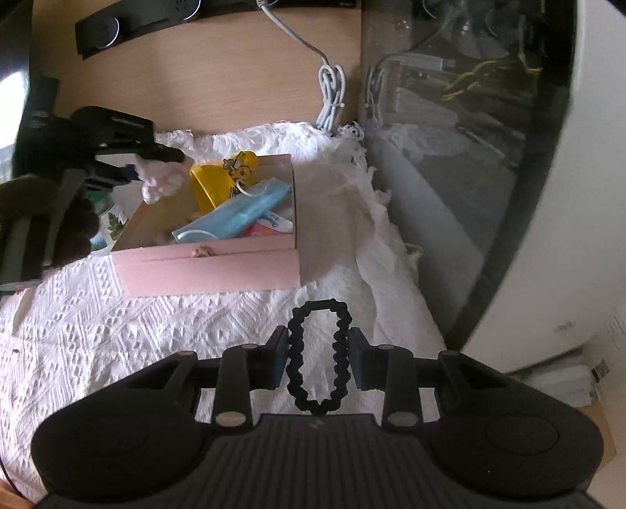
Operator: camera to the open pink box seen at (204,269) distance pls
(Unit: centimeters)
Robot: 26.9 cm
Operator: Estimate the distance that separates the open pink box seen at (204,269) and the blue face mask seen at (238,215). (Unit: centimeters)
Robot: 8.8 cm
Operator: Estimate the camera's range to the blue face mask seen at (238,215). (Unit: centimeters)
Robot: 33.0 cm
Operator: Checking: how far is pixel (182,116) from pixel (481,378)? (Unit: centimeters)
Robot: 53.7 cm
